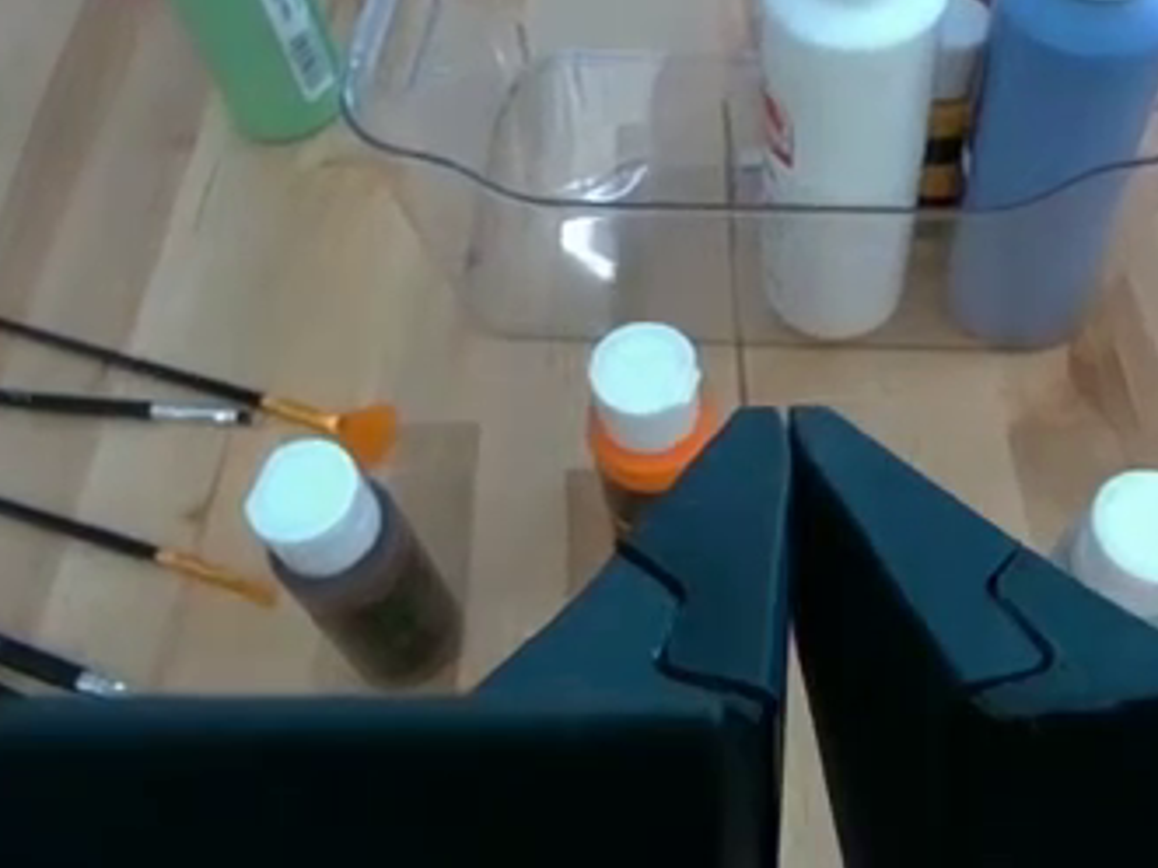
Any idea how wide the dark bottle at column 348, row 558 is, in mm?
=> 30 millimetres
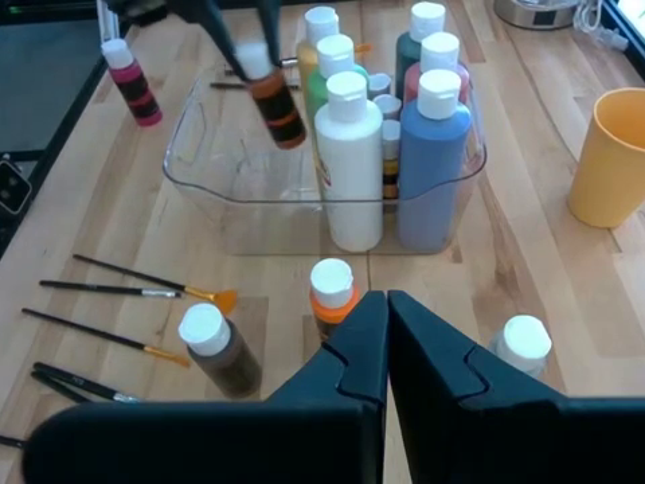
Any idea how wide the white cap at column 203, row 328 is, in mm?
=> 32 millimetres
